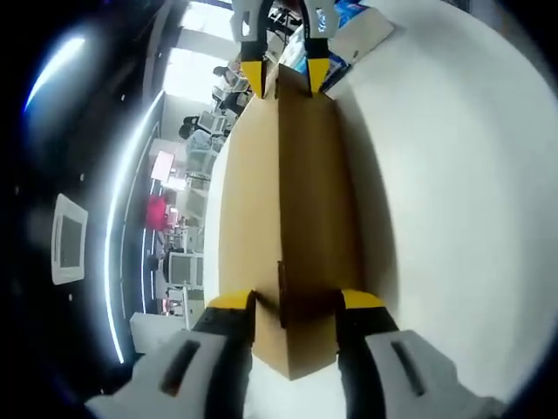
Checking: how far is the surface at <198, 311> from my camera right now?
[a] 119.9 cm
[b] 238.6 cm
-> b
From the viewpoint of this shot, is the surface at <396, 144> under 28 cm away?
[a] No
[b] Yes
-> b
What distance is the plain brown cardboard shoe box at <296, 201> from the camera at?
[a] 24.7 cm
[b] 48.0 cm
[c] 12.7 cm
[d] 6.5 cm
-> c
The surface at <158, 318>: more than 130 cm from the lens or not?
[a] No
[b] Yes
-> b
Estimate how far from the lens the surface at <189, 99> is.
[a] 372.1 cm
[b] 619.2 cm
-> a
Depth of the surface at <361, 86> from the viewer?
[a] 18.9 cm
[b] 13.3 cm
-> a
